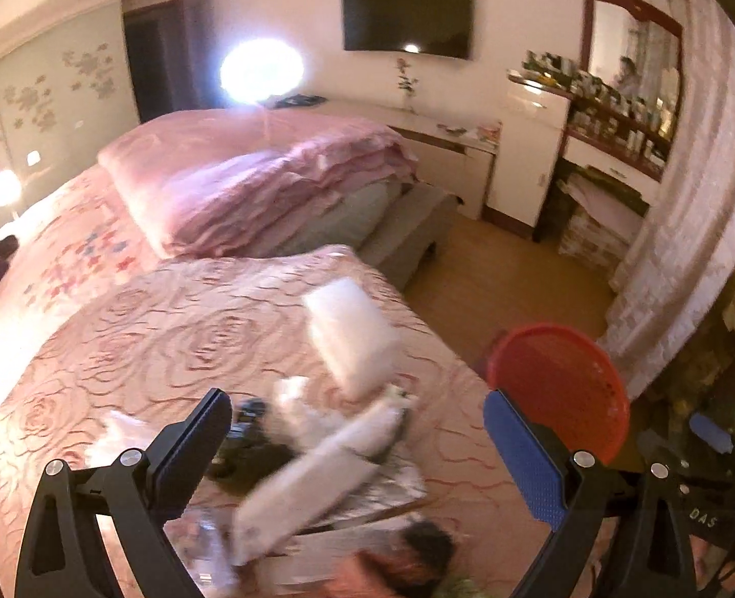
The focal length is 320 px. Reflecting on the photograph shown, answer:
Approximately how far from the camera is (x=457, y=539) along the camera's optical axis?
0.559ft

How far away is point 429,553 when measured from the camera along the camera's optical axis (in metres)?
0.118

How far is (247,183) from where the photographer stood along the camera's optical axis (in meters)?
0.625

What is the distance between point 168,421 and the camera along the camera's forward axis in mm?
221

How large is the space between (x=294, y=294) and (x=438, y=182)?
146.7 cm

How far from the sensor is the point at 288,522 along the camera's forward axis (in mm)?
153

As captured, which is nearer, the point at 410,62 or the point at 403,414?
the point at 403,414

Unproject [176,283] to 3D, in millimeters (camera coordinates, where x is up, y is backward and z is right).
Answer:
(22, -369, -256)

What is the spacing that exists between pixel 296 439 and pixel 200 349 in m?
0.151

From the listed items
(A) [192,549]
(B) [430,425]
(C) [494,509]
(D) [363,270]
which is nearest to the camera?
(A) [192,549]

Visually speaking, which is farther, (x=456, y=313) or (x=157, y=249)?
(x=456, y=313)

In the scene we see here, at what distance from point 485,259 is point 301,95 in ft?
6.435

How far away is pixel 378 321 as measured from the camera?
0.758 ft

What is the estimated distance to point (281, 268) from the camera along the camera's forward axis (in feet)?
1.236

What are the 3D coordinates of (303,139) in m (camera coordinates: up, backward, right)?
(0.489, -0.862, -0.191)

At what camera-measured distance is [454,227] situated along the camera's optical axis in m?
1.510

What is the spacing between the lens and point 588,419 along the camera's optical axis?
0.320 metres

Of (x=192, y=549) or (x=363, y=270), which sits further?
(x=363, y=270)

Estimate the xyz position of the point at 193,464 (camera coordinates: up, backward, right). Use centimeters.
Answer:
(-4.7, -7.1, -4.9)

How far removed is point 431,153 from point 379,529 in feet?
5.406

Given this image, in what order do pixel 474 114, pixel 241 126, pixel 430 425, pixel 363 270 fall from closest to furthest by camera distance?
pixel 430 425, pixel 363 270, pixel 241 126, pixel 474 114

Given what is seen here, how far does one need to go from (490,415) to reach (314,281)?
28.0cm

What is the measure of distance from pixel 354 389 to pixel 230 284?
0.222m
